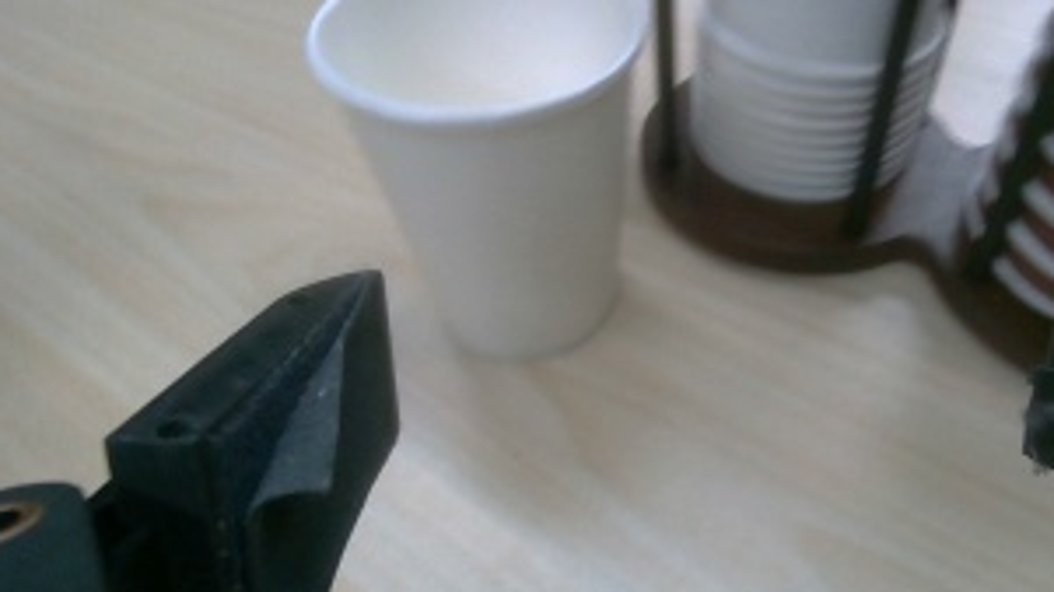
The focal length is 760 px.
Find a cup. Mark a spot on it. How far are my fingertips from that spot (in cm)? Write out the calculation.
Where the fingertips would meet: at (703, 297), depth ≈ 11.2 cm
Cup: at (488, 131), depth ≈ 14.6 cm
Ahead = object depth - fingertip depth = 14.6 - 11.2 = 3.4 cm
Right of the fingertips ≈ -3.8 cm
Down from the fingertips ≈ -3.0 cm
Distance = √(ahead² + right² + down²) = √(3.4² + (-3.8)² + (-3.0)²) = 5.9 cm
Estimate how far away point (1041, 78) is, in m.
0.173
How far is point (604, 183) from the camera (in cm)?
17.8
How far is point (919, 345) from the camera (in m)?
0.216
